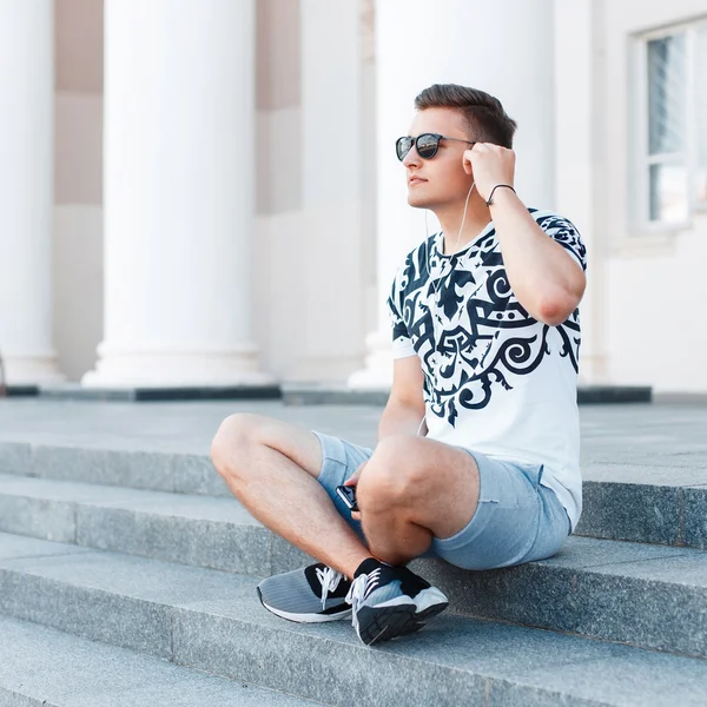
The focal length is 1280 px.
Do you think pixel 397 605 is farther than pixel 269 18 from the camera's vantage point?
No

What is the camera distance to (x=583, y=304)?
16938 mm

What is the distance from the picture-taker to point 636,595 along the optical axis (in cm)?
406

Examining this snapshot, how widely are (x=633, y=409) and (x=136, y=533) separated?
5.94 metres

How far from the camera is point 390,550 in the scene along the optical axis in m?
4.08

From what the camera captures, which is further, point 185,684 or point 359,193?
point 359,193

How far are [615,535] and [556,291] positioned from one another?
129 centimetres

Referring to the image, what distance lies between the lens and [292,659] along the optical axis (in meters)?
4.34

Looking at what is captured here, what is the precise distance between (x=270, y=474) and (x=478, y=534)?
845mm

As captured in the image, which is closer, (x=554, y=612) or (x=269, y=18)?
(x=554, y=612)

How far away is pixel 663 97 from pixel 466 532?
13.7 metres

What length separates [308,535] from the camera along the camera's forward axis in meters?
4.35

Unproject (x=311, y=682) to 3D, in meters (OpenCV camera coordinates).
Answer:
(-0.14, 1.10, 4.28)

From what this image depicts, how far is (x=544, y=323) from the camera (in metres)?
4.27

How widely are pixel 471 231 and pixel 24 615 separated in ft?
9.44

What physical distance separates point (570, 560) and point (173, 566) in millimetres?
2259

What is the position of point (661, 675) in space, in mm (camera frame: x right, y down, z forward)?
(883, 923, 3678)

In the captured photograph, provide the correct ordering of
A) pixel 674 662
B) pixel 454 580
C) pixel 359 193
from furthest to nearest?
1. pixel 359 193
2. pixel 454 580
3. pixel 674 662

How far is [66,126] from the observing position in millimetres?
21656

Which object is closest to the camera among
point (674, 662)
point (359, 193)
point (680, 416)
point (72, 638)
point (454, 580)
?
point (674, 662)

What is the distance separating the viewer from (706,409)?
36.2 ft

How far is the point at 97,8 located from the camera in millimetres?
21781

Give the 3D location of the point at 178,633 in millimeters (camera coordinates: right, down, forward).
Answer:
(-669, 1070, 4906)
